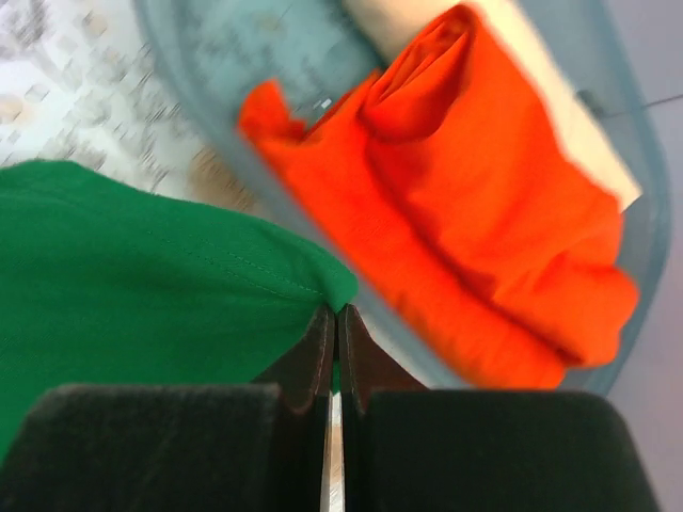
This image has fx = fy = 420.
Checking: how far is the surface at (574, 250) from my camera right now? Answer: Depth: 25.1 centimeters.
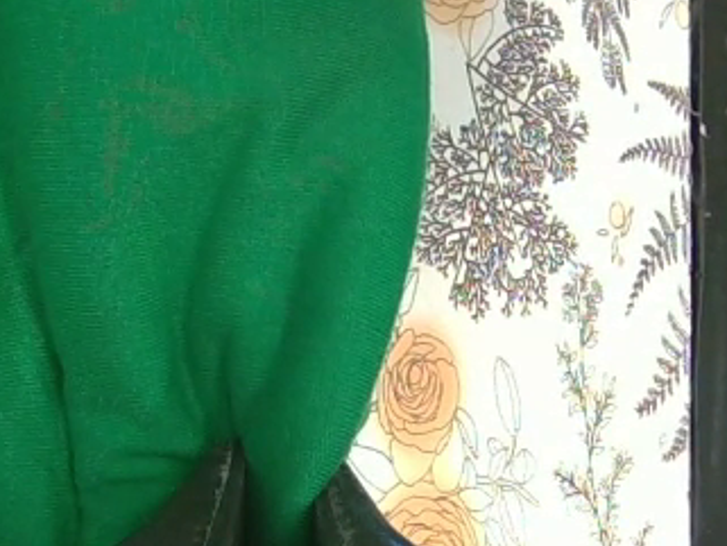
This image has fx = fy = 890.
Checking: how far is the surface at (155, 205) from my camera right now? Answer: Depth: 12.9 centimeters.
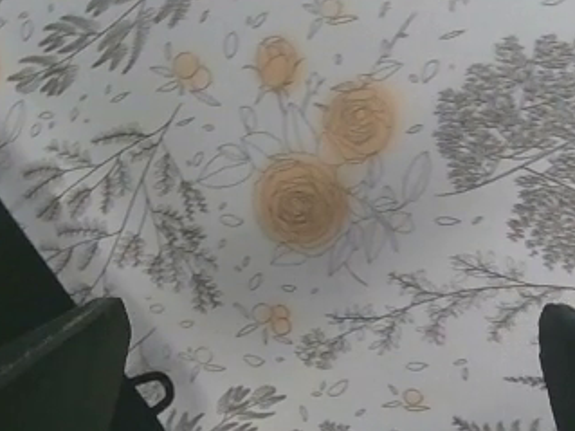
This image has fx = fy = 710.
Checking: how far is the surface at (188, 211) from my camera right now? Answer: Depth: 30.4 centimeters.
